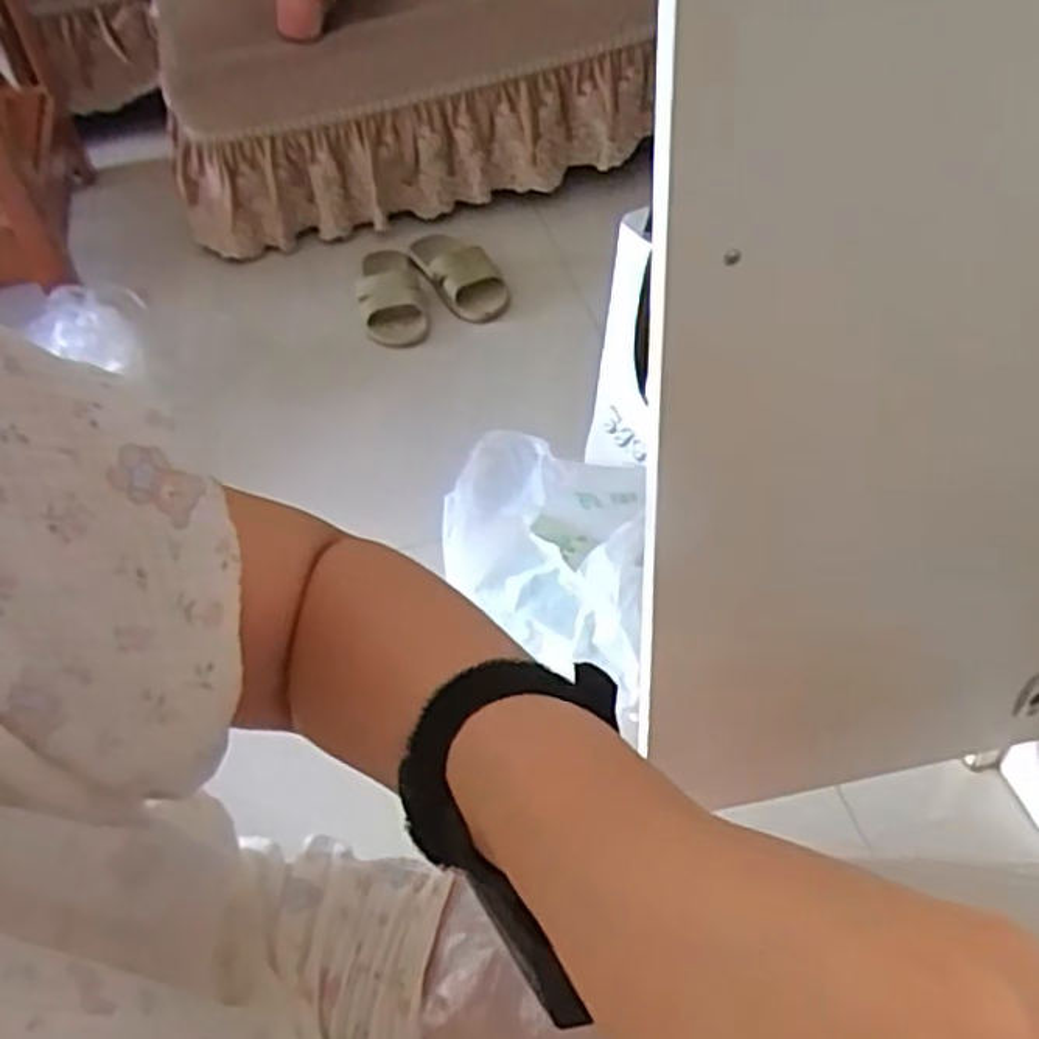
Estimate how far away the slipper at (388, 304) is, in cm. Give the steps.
Edge pixels: (378, 250), (403, 347)
Physical size across the line of sight ≈ 16.6 cm
Size in pixels = √((403 - 378)² + (347 - 250)²) = 100 px
Focal length ≈ 960 px
Depth = focal length × physical size / size in pixels = 960 × 16.6 / 100 = 159.4 cm
